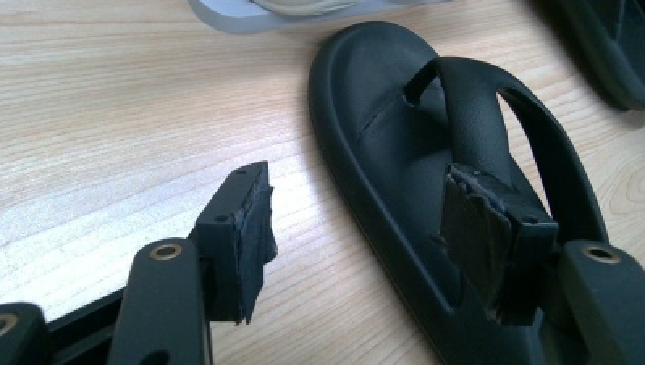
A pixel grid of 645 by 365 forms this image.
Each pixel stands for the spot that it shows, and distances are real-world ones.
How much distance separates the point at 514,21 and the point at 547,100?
0.087 m

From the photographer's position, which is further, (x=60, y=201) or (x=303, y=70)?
(x=303, y=70)

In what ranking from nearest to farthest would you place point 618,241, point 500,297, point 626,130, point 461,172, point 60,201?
point 500,297
point 461,172
point 60,201
point 618,241
point 626,130

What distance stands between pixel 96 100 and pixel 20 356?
0.472 ft

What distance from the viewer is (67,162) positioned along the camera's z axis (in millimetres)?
147

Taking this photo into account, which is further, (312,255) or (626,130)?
(626,130)

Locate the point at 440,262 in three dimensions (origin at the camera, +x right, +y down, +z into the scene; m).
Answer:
(0.055, 0.037, 0.163)

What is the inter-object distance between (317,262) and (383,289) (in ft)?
0.121

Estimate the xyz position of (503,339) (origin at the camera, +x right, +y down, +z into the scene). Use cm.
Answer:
(7.0, 6.1, 13.4)

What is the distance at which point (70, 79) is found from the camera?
16.1cm

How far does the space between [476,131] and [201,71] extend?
0.142m

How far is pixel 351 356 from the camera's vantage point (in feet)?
0.517

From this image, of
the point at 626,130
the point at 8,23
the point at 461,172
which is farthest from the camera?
the point at 626,130

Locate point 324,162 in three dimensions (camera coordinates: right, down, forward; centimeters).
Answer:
(0.1, -1.1, 19.2)

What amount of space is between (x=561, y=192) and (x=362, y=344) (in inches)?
5.24

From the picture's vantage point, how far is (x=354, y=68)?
20.1 cm

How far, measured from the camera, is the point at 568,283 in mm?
64

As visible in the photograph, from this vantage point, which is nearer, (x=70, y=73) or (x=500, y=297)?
(x=500, y=297)

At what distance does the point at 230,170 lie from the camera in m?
0.171

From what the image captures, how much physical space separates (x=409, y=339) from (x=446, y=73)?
13.3 cm

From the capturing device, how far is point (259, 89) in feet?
0.642

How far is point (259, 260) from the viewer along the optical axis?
0.298ft

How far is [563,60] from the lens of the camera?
327 millimetres
